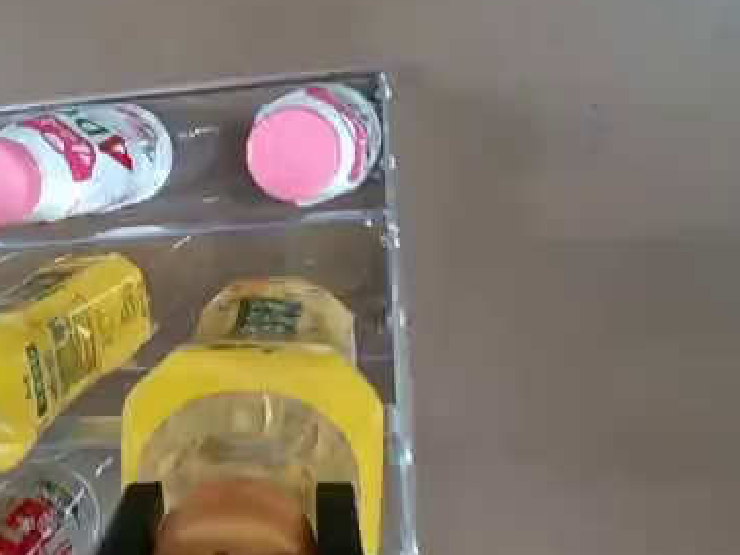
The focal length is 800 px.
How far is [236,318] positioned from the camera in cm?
24.2

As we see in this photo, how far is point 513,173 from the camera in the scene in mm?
527

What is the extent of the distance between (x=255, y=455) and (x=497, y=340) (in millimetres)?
413

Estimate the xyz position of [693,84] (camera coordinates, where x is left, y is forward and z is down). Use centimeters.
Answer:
(-20.0, 51.1, -12.1)

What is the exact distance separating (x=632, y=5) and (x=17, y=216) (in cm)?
38.5

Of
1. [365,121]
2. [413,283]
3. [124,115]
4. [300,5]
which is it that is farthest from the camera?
[413,283]

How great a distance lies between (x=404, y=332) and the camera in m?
0.550

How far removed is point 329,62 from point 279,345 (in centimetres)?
35.2

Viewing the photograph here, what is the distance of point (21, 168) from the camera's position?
341 mm

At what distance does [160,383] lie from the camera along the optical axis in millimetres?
176

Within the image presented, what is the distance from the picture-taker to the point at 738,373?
549mm

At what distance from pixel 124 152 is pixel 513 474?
0.343 metres

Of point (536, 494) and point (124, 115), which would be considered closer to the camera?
point (124, 115)

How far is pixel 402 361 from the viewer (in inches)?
21.55

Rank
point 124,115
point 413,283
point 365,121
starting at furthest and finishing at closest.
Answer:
1. point 413,283
2. point 124,115
3. point 365,121

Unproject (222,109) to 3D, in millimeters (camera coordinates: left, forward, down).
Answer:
(100, 524, -114)

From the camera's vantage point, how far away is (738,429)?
0.557 meters

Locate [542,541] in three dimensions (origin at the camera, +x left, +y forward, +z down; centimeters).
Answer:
(-11.9, 58.1, 18.5)

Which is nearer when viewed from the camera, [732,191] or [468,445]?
[732,191]

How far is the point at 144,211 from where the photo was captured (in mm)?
540

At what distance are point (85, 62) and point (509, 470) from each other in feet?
1.338

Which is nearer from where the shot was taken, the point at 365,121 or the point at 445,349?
the point at 365,121

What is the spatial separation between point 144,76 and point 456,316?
268mm
